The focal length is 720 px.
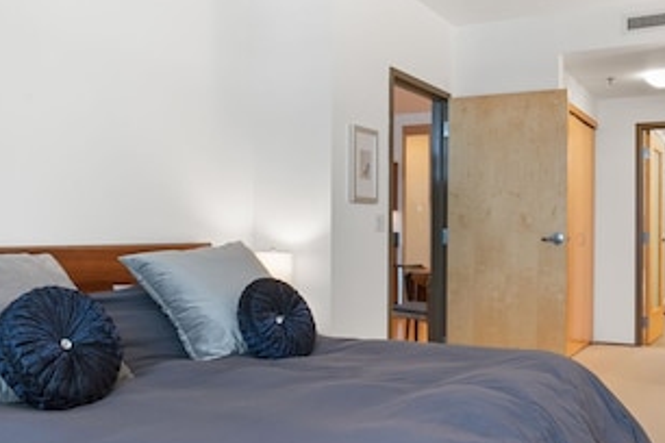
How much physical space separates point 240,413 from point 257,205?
7.87ft

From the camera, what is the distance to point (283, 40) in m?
4.08

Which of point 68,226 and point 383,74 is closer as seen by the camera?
point 68,226

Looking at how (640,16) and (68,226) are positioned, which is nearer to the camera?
(68,226)

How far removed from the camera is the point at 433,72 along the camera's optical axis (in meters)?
5.13

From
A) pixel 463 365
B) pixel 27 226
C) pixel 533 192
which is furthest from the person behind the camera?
pixel 533 192

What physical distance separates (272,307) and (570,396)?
1100mm

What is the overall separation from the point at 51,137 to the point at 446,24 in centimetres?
322

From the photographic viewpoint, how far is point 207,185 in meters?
3.84

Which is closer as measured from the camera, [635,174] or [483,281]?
[483,281]

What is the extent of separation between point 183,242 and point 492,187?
2.44 meters

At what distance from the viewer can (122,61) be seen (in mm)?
3386

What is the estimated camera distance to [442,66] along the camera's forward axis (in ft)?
17.3

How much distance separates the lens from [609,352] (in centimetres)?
612

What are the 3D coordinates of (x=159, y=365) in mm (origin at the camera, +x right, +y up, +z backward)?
(-580, -492, -2471)

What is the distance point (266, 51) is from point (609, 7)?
242 centimetres

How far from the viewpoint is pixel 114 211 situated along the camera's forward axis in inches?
131

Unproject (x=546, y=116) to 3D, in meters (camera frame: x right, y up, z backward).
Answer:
(1.50, 0.73, -4.96)

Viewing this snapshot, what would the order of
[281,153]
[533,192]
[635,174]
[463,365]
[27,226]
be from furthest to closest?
[635,174] > [533,192] > [281,153] > [27,226] > [463,365]

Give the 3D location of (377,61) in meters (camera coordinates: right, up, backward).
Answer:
(0.28, 0.96, -4.37)

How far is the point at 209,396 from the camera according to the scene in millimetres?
2021

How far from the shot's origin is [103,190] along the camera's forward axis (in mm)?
3268

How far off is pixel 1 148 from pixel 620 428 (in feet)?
8.25
